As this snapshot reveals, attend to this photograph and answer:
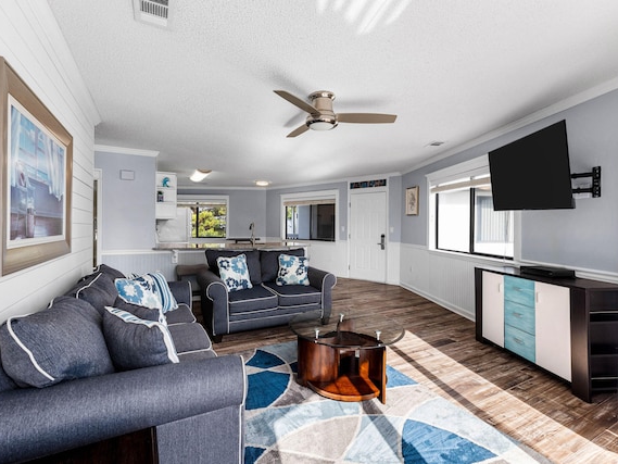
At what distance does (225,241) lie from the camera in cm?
825

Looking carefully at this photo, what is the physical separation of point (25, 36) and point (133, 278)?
186 centimetres

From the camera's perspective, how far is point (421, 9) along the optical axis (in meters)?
1.64

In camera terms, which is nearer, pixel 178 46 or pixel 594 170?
pixel 178 46

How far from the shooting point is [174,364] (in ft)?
4.30

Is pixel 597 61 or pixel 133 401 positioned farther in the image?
pixel 597 61

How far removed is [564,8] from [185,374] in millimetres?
2565

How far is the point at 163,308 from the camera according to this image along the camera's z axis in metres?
2.74

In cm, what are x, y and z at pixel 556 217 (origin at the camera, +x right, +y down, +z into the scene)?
(236, -14, 306)

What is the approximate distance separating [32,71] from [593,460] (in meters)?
3.60

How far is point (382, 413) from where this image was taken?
209 centimetres

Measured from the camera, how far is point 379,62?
217 centimetres

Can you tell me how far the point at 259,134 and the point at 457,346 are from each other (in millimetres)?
3255

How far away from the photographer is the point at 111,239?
4200 mm

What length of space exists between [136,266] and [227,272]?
1.66 m

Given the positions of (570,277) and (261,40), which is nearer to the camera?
(261,40)

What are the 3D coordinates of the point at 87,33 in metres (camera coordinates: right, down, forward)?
(-1.33, -1.19, 1.82)

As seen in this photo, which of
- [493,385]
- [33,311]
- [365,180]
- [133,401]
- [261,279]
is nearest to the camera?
[133,401]

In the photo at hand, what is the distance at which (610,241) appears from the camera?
8.39ft

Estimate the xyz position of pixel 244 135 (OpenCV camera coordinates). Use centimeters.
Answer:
(-80, -120, 384)

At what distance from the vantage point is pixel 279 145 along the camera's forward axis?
429cm

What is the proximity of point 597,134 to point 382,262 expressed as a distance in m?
4.38

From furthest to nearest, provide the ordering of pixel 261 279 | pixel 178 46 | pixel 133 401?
pixel 261 279
pixel 178 46
pixel 133 401
